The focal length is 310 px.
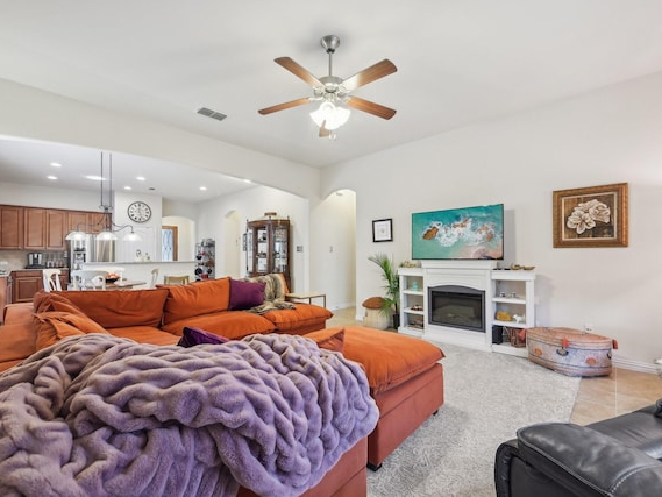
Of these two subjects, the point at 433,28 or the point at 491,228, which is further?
the point at 491,228

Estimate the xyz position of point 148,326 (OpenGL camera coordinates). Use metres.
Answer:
(-1.71, -0.73, -2.85)

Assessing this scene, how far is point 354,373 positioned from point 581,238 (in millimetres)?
3594

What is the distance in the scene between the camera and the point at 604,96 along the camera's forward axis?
3477 mm

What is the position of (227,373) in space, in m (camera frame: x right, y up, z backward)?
(-0.30, -0.36, -0.89)

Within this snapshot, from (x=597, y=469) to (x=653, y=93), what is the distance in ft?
13.5

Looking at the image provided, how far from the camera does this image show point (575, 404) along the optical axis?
2.52m

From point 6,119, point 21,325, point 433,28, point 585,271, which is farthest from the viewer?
point 585,271

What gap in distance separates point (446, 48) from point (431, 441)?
306 centimetres

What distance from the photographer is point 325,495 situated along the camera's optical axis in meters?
1.16

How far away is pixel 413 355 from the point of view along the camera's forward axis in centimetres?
206

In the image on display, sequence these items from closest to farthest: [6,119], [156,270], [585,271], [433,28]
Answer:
[433,28], [6,119], [585,271], [156,270]

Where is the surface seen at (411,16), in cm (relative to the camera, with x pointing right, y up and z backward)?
(60, 174, -237)

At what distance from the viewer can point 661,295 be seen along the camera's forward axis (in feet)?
10.5

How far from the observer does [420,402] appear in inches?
82.4

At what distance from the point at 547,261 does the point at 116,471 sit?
14.3 feet

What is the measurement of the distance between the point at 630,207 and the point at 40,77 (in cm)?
605

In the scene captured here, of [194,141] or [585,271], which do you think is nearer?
[585,271]

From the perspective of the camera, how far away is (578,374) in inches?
121

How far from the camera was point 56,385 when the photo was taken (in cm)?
84

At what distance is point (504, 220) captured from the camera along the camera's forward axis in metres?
4.09

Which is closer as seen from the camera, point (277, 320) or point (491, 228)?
point (277, 320)

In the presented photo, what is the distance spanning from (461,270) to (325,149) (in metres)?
2.83
